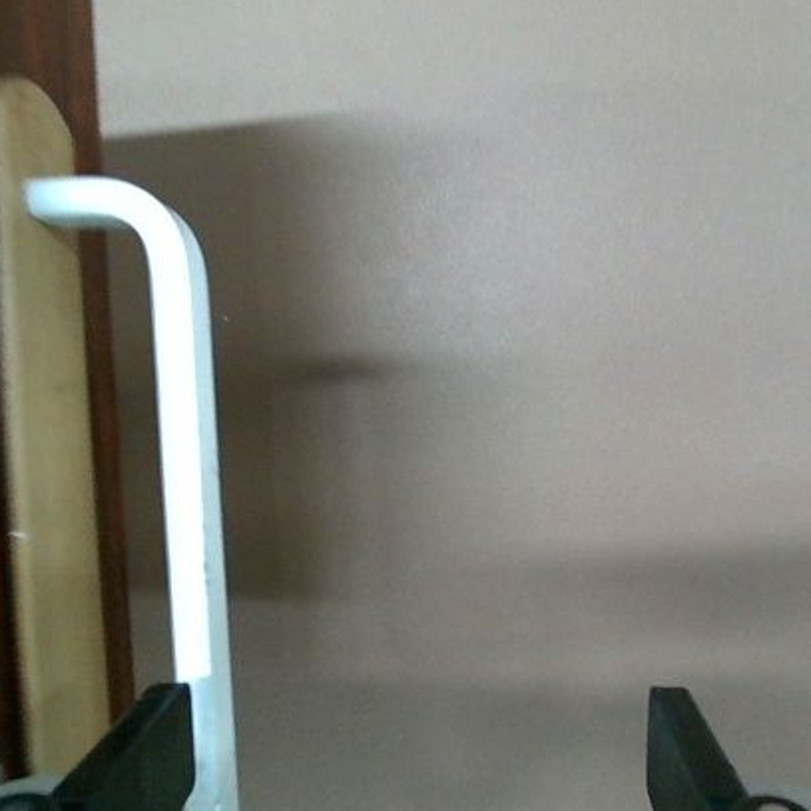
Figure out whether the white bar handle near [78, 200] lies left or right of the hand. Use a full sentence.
Measured against the claw, the white bar handle near [78, 200] lies left.
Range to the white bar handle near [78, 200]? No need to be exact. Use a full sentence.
The image puts the white bar handle near [78, 200] at a depth of 15 centimeters.
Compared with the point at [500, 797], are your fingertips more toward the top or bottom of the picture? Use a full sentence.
The fingertips are closer to the top edge than the point at [500, 797].
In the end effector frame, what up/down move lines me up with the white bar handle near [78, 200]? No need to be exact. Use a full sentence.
To line the gripper up with the white bar handle near [78, 200] in its own frame, it must move 10 centimeters up.
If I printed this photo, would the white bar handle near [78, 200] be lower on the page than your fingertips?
No.
